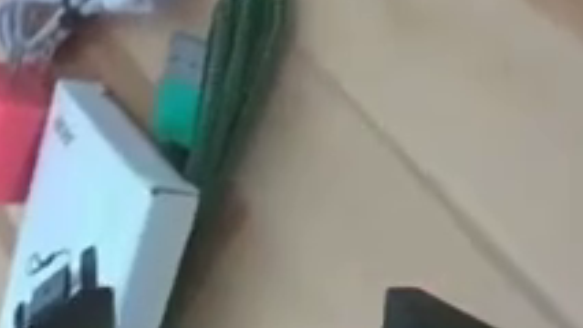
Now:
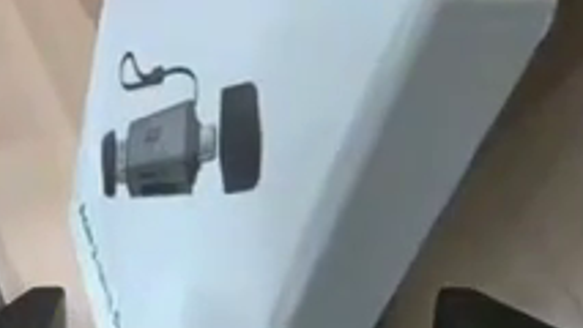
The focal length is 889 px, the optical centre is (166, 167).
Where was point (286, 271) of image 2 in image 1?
hidden
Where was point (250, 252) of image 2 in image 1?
hidden
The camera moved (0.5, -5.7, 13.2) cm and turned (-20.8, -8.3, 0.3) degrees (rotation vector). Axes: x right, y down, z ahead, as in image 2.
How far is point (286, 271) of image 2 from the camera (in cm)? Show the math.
Match in image 1: hidden, so can't triangulate
Depth ≈ 10.4 cm
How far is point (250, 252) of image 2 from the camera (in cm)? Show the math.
Match in image 1: hidden, so can't triangulate
Depth ≈ 11.2 cm
